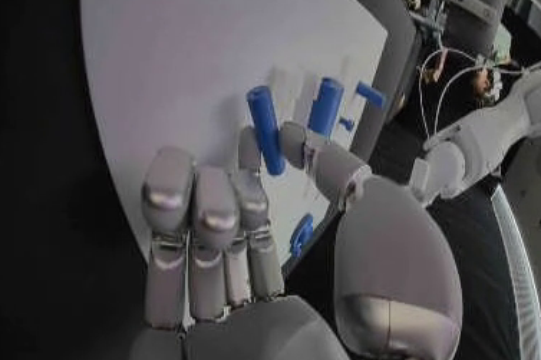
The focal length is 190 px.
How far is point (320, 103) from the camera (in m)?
0.157
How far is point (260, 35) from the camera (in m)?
0.106
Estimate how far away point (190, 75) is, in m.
0.087
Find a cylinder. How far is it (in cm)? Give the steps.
Location: (325, 103)
Edge pixels: (312, 103), (339, 110)
Span in pixels = √((339 − 312)² + (110 − 103)²) = 28 px
Real span ≈ 2.4 cm
Distance = focal length × real span / span in pixels = 190 × 2.4 / 28 = 16.3 cm
